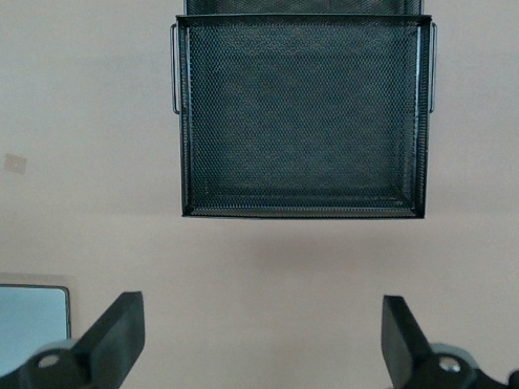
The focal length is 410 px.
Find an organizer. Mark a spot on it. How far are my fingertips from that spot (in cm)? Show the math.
Where the fingertips would meet: at (266, 303), depth ≈ 16.4 cm
Organizer: at (303, 44), depth ≈ 53.8 cm
Forward = object depth − fingertip depth = 53.8 − 16.4 = 37.4 cm
Right of the fingertips ≈ 2.5 cm
Down from the fingertips ≈ -20.7 cm
Distance = √(forward² + right² + down²) = √(37.4² + 2.5² + (-20.7)²) = 42.8 cm
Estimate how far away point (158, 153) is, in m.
0.56
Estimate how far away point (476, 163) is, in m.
0.55
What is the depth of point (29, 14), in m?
0.54
